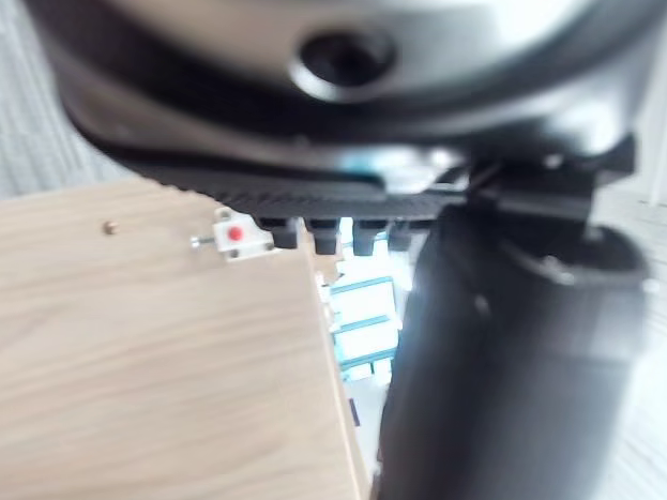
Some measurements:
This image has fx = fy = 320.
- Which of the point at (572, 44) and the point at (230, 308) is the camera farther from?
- the point at (230, 308)
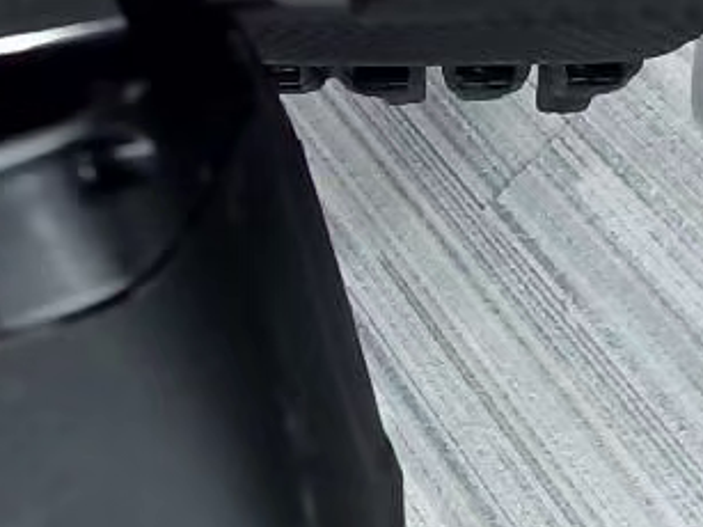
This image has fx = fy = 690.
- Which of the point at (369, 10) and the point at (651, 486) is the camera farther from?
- the point at (651, 486)
